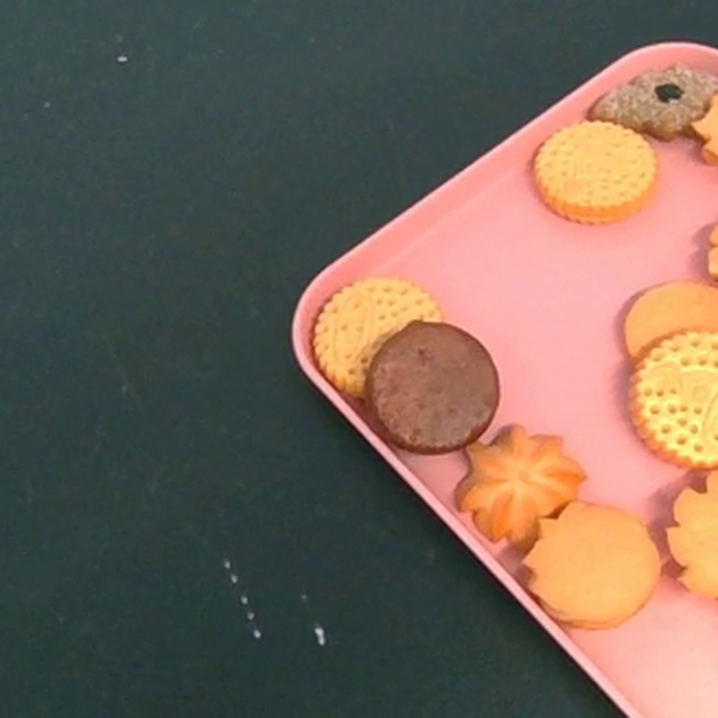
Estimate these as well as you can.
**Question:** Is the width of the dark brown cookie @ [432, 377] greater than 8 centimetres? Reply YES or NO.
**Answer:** NO

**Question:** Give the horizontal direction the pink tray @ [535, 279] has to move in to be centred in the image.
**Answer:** left

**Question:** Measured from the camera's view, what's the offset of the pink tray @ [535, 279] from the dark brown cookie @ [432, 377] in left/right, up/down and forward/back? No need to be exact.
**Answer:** right: 4 centimetres, up: 4 centimetres, forward: 5 centimetres

